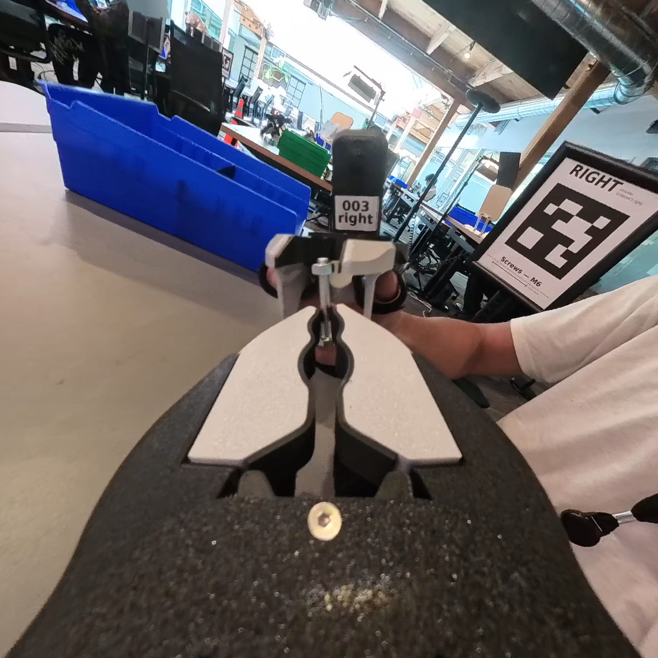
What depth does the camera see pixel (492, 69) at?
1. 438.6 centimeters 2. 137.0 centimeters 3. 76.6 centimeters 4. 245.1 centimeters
1. 438.6 centimeters
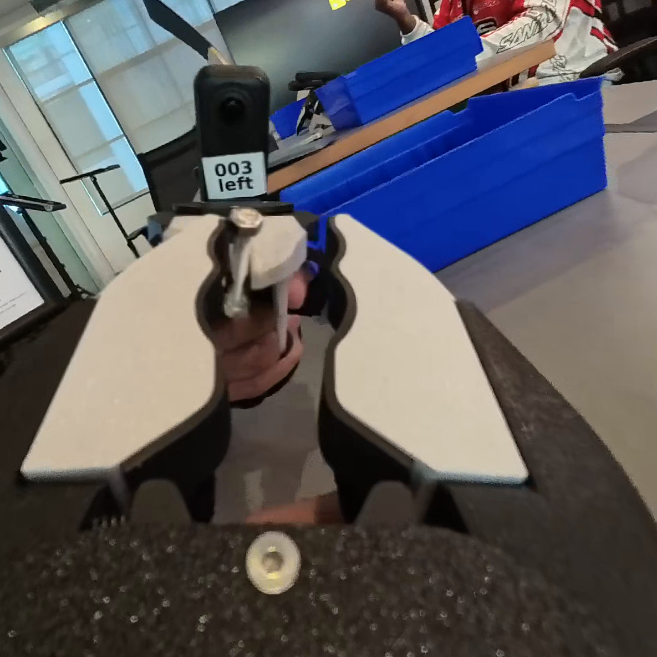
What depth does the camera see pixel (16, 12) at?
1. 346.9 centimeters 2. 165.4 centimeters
1. 346.9 centimeters
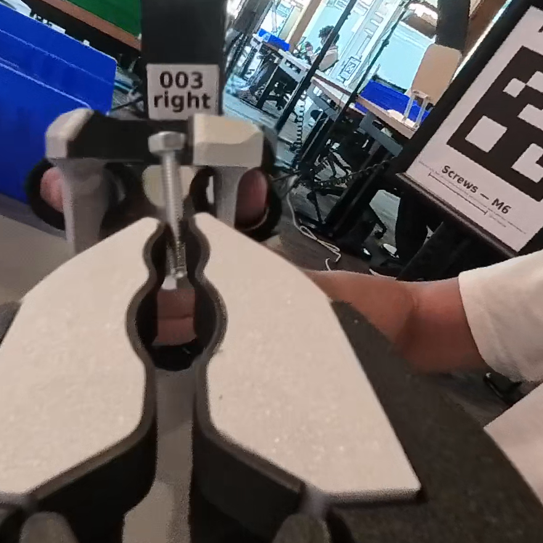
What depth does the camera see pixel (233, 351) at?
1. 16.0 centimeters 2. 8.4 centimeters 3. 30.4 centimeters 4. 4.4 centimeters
2. 8.4 centimeters
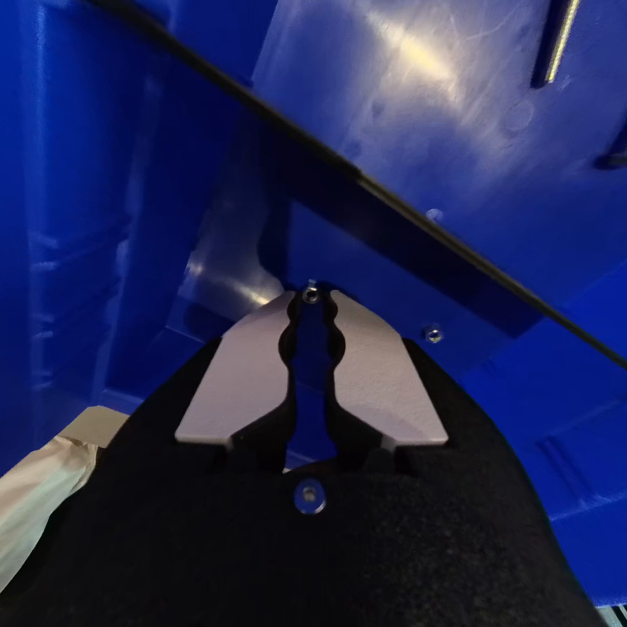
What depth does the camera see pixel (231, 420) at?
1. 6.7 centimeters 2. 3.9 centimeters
1. 6.7 centimeters
